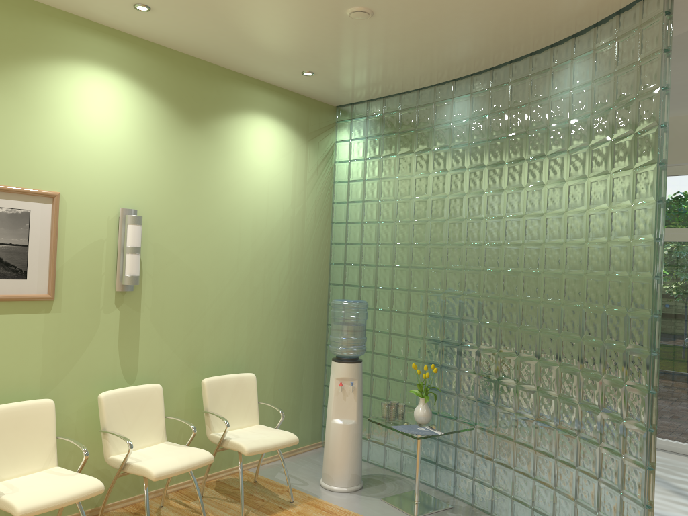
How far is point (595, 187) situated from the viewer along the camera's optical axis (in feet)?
11.9

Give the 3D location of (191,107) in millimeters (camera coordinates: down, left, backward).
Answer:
(-1161, 1177, -4607)

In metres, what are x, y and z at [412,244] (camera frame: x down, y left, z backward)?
(-0.12, -0.59, -5.17)

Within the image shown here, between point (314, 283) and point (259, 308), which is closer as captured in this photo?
point (259, 308)

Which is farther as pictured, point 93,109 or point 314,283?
point 314,283

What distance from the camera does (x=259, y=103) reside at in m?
5.12

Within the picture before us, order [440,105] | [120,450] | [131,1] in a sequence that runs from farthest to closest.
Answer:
[440,105] → [120,450] → [131,1]

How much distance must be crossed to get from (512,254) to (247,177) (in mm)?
2267

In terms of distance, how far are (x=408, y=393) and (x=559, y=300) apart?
5.73 feet

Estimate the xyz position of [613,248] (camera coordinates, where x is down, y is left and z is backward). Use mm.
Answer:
(-53, -1563, -3462)

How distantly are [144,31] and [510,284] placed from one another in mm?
3142

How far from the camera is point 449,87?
4924 millimetres

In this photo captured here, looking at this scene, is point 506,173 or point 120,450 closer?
point 120,450

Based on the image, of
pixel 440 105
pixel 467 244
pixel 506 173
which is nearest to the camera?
pixel 506 173

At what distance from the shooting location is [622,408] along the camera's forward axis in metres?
3.31

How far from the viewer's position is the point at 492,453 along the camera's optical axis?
14.4ft

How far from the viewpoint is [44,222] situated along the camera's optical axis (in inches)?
149

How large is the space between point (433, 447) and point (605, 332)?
6.48 feet

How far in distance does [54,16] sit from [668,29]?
3636 millimetres

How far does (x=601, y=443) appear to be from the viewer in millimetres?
3471

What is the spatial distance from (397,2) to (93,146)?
2201mm

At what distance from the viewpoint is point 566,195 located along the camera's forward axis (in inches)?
152

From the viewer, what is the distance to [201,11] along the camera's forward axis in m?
3.75
